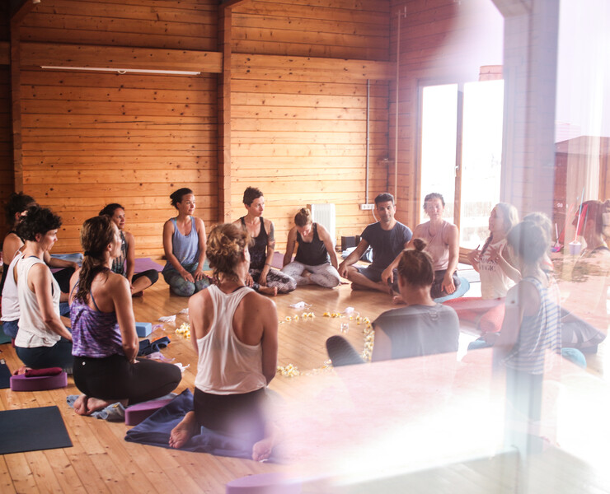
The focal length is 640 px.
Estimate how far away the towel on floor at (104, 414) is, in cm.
257.2
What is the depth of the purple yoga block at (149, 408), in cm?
255.3
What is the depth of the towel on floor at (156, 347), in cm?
346.5
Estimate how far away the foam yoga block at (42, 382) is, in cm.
289.3
